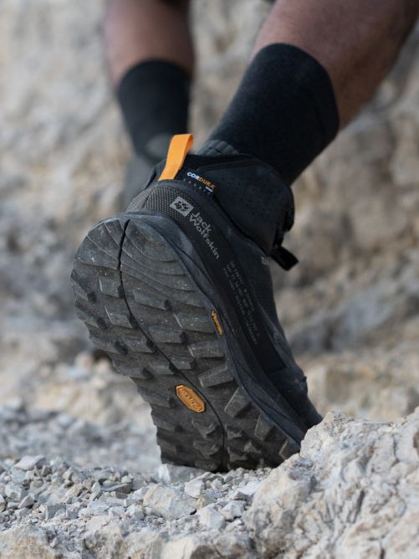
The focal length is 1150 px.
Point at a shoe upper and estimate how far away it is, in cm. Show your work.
Position in the image: (247, 237)
Edges: (210, 156), (318, 420)
Size in the image = sqrt((318 - 210)**2 + (420 - 156)**2) = 285 px
Physical size ~ 22.8 cm
Distance = focal length * physical size / size in the image = 1150 * 22.8 / 285 = 92.0 cm
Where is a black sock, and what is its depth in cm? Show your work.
Position in the image: (282, 110)
Edges: (267, 162), (298, 48)
Size in the image = sqrt((298 - 267)**2 + (162 - 48)**2) = 118 px
Physical size ~ 10.0 cm
Distance = focal length * physical size / size in the image = 1150 * 10.0 / 118 = 97.5 cm
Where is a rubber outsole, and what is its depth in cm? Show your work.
Position in the image: (171, 348)
Edges: (94, 228), (247, 466)
Size in the image = sqrt((247 - 94)**2 + (466 - 228)**2) = 283 px
Physical size ~ 21.4 cm
Distance = focal length * physical size / size in the image = 1150 * 21.4 / 283 = 87.0 cm
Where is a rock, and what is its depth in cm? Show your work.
Position in the image: (169, 502)
Edges: (145, 494), (195, 510)
Size in the image = sqrt((195 - 145)**2 + (510 - 494)**2) = 52 px
Physical size ~ 3.7 cm
Distance = focal length * physical size / size in the image = 1150 * 3.7 / 52 = 81.8 cm
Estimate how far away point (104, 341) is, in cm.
88.8
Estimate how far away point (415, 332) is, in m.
1.38
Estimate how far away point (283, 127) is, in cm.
95.5
